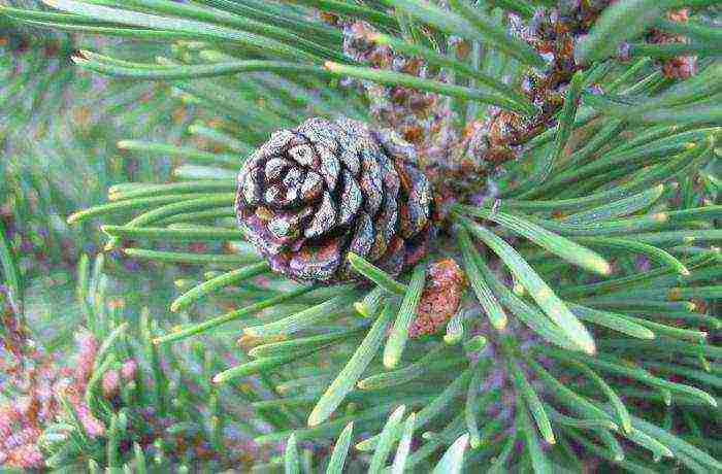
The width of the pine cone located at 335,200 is 2.9 centimetres.
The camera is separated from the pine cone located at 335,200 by 20.3 centimetres.
